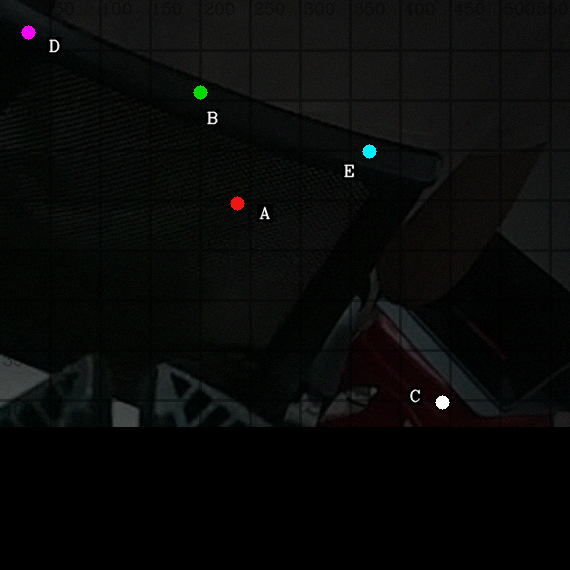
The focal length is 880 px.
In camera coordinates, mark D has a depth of 22.3 inches.
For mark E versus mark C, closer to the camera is mark E.
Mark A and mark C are 35.7 inches apart.
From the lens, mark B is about 22.6 inches away.
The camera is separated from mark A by 25.5 inches.
